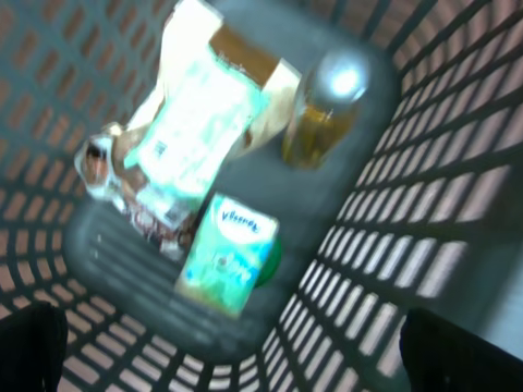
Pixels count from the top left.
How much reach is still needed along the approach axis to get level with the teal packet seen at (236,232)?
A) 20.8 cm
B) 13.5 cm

B)

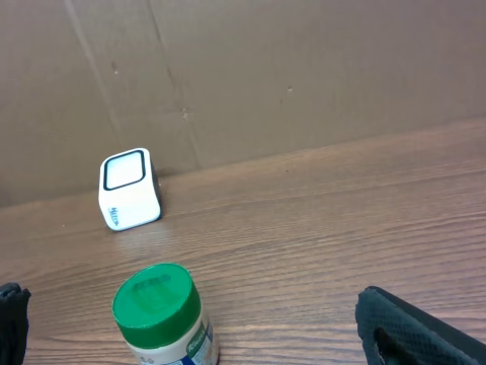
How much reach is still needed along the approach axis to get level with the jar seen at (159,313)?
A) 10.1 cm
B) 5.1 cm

A)

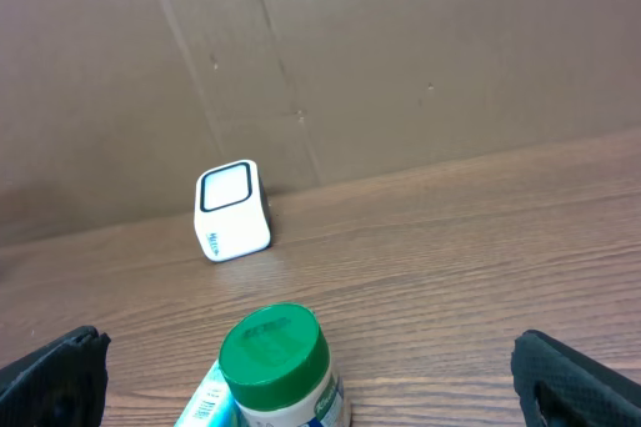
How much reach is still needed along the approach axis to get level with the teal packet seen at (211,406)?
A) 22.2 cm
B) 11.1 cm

B)

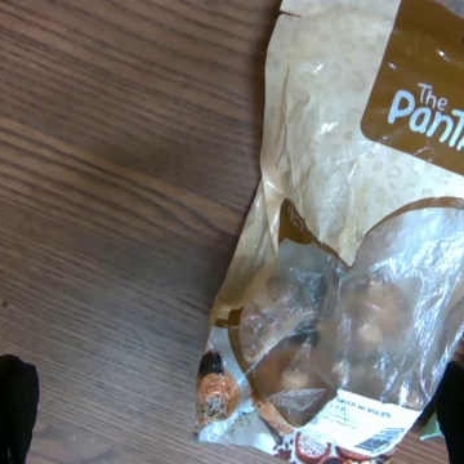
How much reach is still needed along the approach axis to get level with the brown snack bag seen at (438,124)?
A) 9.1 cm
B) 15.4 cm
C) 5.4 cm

A)

